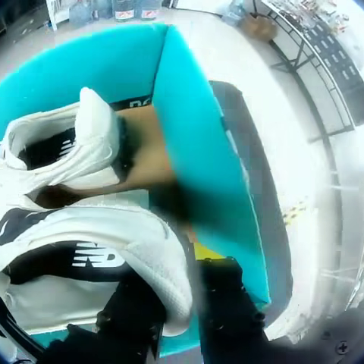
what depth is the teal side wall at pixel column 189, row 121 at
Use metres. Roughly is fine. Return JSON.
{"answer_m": 0.14}

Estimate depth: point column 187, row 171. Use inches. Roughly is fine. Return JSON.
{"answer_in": 7}

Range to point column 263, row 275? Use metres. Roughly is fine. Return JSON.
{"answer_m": 0.10}

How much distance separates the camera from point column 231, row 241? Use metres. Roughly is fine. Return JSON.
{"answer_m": 0.14}

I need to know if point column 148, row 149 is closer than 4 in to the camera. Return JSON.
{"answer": false}

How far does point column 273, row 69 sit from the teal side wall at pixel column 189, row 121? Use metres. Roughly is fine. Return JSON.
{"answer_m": 2.40}

